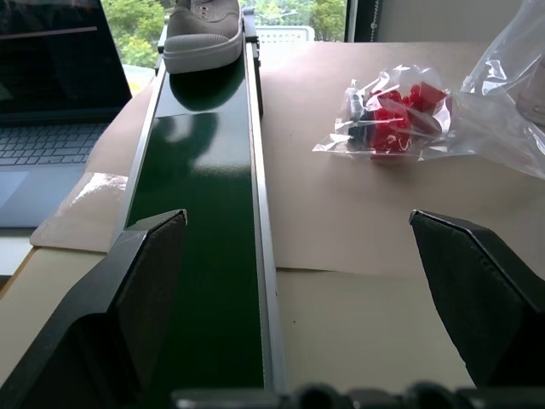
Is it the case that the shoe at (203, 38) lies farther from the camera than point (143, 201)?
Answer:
yes
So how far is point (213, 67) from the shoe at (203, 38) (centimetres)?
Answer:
approximately 2.8 centimetres
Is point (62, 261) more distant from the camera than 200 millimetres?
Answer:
yes
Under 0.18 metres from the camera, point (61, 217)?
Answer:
no
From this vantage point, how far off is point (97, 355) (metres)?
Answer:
approximately 0.060 metres
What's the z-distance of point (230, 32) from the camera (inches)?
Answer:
approximately 13.4 inches
